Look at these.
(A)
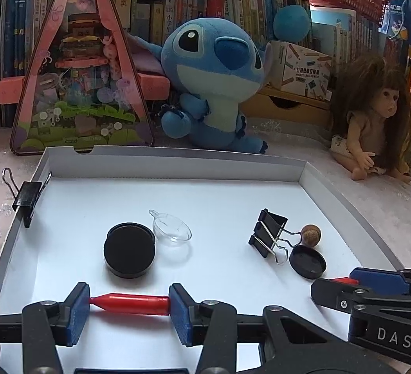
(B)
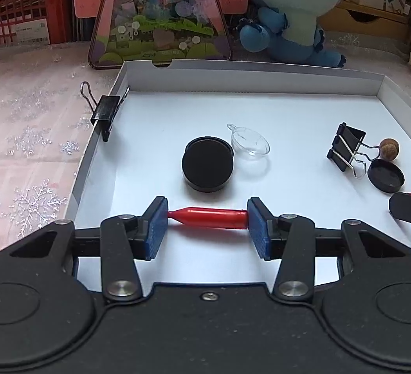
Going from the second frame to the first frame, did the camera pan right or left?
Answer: right
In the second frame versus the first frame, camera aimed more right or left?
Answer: left
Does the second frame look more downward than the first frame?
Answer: yes
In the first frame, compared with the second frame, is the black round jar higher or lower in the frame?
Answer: lower
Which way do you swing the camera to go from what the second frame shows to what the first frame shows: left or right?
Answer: right
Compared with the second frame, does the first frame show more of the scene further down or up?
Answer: up
